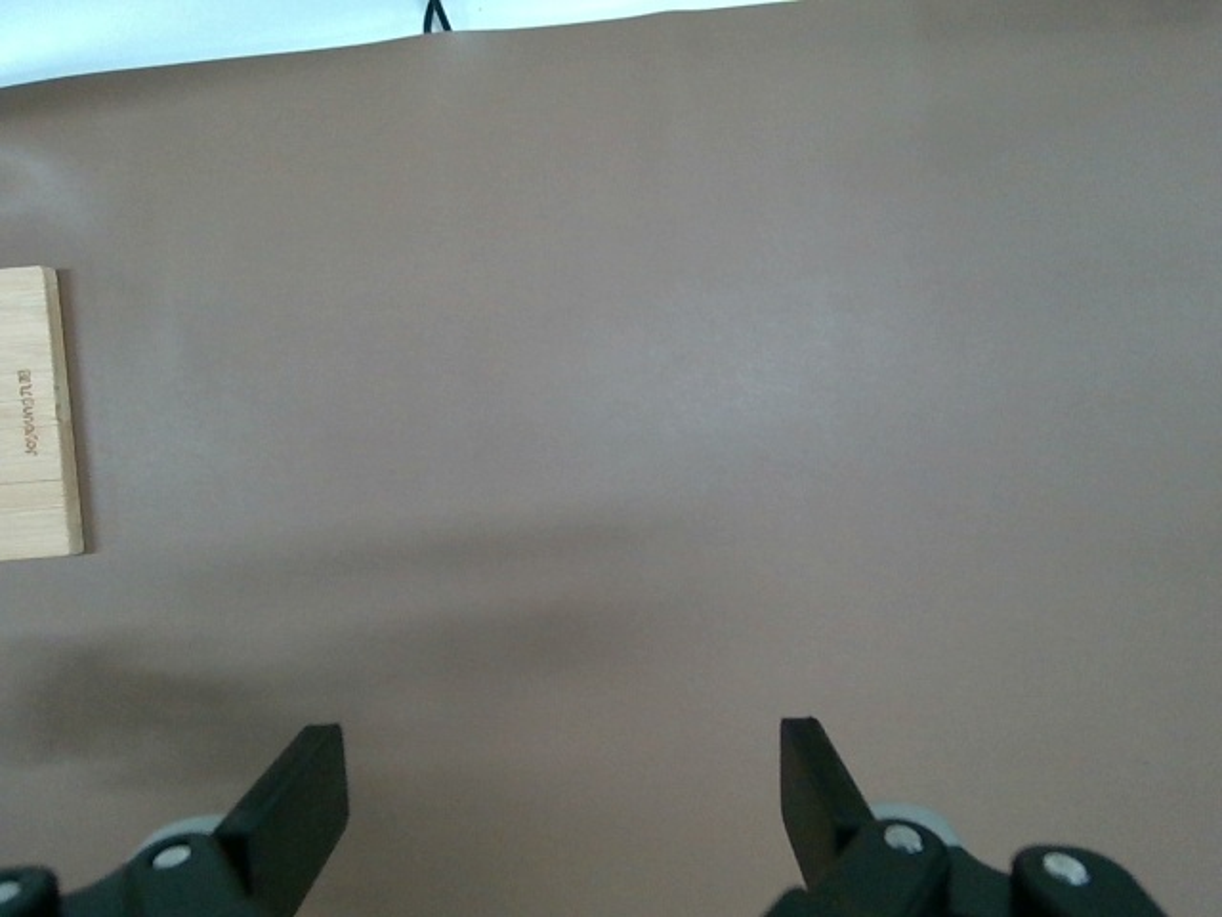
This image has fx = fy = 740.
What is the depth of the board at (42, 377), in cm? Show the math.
Real size ≈ 23.9 cm
Endpoints: (42, 268), (42, 556)
Size in pixels = 556 - 268 = 288 px
Distance from the camera = focal length × real size / size in pixels = 740 × 23.9 / 288 = 61.4 cm
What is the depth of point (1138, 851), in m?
0.60
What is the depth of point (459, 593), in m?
0.61
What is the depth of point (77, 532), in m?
0.61
